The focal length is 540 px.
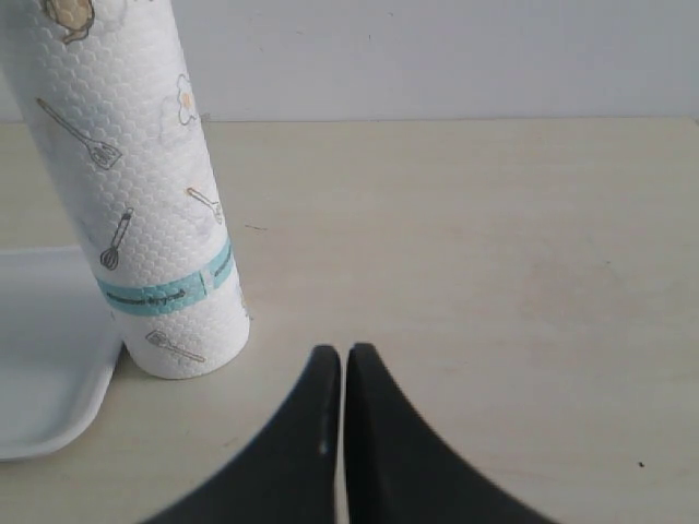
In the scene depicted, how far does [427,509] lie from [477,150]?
1.850 feet

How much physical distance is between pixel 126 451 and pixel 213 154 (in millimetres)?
377

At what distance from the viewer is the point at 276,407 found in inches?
12.77

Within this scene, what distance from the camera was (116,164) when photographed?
0.255 m

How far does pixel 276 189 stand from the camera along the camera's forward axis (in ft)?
1.775

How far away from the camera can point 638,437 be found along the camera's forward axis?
0.981 ft

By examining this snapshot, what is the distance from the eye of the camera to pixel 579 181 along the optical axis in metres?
0.529

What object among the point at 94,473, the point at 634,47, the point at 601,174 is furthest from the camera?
the point at 634,47

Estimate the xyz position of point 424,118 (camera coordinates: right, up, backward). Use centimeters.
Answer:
(9.4, 14.8, -66.0)

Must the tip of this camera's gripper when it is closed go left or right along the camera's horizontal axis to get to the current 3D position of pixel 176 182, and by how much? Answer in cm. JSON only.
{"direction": "left", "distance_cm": 8.7}

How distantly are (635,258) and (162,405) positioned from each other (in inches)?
14.29

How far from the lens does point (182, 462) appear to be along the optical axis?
0.298 metres

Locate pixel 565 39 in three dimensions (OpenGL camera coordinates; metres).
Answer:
(0.237, 0.217, -0.591)

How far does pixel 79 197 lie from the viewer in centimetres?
26.6

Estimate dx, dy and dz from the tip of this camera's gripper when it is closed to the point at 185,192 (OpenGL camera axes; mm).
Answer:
(-84, 56, -161)

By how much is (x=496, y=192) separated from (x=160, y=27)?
36.0cm

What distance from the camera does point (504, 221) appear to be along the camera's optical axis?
47.8cm

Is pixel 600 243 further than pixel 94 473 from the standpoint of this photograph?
Yes

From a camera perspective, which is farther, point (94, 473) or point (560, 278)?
point (560, 278)

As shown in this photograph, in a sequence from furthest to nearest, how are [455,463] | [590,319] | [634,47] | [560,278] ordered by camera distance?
1. [634,47]
2. [560,278]
3. [590,319]
4. [455,463]

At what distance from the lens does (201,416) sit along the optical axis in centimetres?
32.2

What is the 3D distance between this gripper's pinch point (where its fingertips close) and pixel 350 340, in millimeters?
250

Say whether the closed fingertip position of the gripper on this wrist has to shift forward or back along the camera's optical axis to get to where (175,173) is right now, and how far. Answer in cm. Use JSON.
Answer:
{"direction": "forward", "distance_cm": 15.2}

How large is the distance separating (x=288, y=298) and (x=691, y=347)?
272mm

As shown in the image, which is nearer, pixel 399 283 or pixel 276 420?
pixel 276 420

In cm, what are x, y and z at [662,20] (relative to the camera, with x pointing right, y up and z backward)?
(33.1, 23.0, -57.1)

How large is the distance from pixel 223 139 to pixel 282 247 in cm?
24.4
